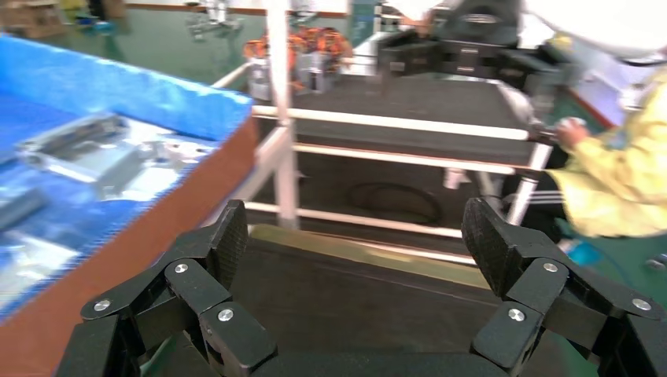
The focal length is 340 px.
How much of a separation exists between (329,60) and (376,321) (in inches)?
44.67

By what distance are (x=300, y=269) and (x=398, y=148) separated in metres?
0.586

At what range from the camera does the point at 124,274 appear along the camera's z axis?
231 millimetres

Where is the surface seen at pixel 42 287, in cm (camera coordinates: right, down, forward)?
(-14.9, 4.8, 17.3)

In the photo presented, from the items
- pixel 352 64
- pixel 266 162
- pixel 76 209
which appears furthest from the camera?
pixel 352 64

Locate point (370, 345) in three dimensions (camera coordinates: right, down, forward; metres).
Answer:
(0.050, 0.213, 0.475)

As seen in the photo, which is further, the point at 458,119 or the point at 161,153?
the point at 458,119

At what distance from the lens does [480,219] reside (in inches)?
5.61

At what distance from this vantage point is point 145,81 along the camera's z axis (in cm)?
43.5

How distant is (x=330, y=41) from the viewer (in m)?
1.393

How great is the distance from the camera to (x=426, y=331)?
49.2 cm

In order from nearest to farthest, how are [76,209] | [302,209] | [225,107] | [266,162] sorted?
[76,209] < [225,107] < [266,162] < [302,209]

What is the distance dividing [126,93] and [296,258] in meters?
0.354

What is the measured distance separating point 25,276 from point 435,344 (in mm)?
463

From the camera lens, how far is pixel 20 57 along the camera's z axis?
1.570ft

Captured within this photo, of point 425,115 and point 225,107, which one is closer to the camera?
point 225,107

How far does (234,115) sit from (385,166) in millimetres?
1222

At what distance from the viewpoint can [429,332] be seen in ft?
1.611

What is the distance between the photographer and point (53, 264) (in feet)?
0.919

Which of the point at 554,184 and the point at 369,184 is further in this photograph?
the point at 369,184

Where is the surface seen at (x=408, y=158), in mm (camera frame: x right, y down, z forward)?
(226, -105, 1042)

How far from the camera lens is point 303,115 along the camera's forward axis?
41.60 inches

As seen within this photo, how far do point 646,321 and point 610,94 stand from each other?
3.900m
